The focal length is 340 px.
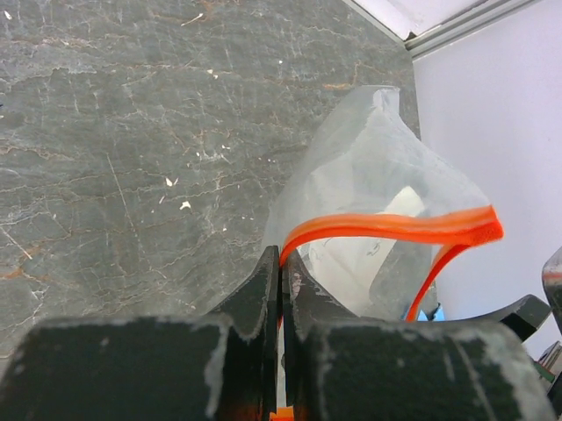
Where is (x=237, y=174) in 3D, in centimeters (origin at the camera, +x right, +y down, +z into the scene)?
(-5.1, -3.7, 35.6)

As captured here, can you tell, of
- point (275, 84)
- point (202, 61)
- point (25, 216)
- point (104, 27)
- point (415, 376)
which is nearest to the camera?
point (415, 376)

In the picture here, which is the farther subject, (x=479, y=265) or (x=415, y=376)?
(x=479, y=265)

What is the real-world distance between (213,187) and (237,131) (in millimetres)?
71

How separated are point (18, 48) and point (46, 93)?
3.3 cm

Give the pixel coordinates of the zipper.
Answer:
[395, 226]

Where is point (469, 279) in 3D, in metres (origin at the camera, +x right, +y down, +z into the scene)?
(0.335, 0.127, 0.622)

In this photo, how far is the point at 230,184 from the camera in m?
0.349

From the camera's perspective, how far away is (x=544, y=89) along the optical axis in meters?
0.564

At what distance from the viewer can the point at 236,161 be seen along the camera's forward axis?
0.357 meters

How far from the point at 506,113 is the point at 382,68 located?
23.4 cm

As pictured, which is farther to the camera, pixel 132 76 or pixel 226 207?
pixel 226 207

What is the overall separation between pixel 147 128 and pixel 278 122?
0.160 m

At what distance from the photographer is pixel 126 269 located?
0.269 metres

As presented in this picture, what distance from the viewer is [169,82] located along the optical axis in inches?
12.43

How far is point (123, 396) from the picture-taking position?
0.096 ft

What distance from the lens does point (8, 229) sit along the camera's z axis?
22.2 centimetres

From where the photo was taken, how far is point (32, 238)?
23.1 cm
